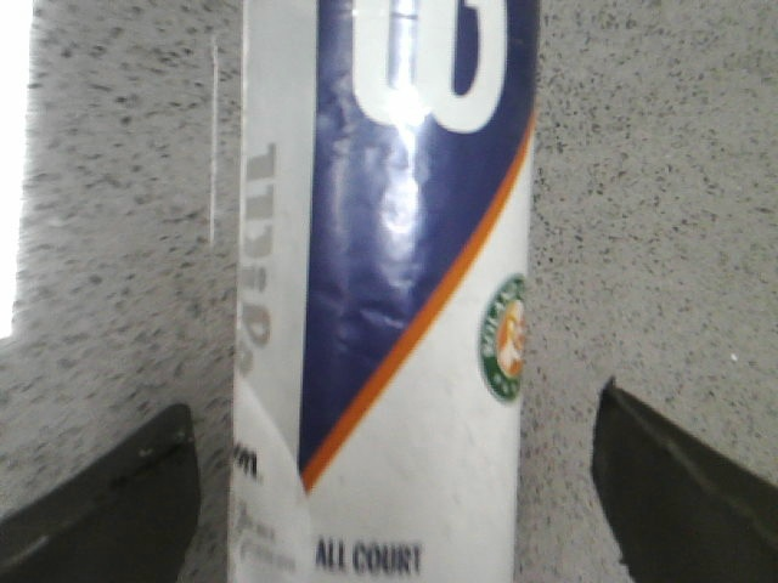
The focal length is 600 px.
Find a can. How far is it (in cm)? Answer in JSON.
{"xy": [387, 108], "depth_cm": 7.3}
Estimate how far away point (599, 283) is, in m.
0.24
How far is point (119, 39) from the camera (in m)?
0.16
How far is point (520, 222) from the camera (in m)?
0.08
